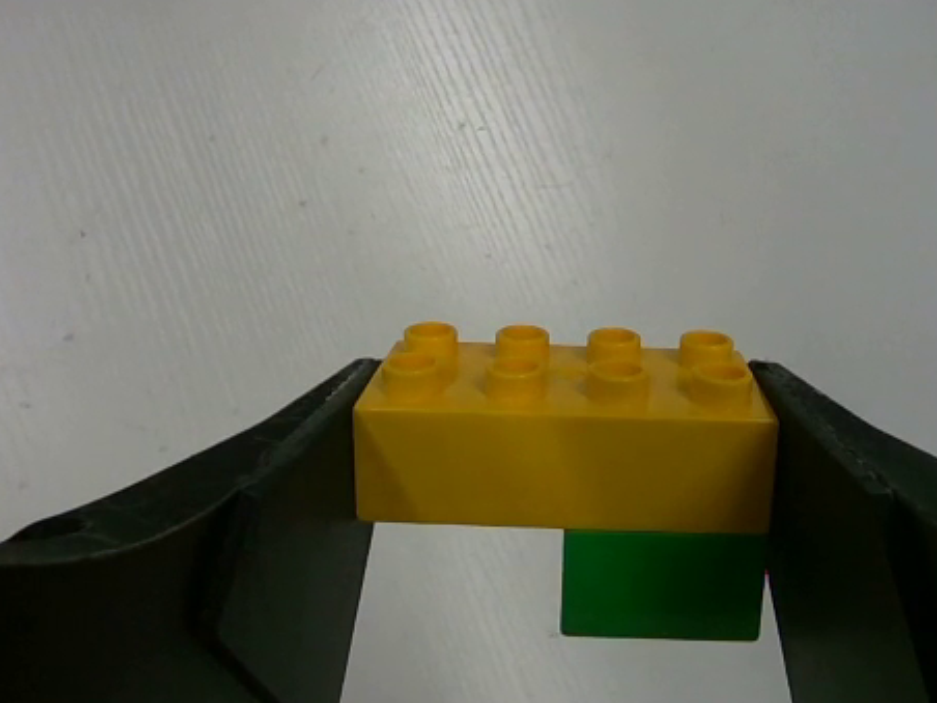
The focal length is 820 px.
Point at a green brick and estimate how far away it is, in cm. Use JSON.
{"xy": [687, 587], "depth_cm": 12.5}
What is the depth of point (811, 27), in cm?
37.4
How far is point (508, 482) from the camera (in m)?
0.122
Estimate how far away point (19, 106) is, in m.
0.278
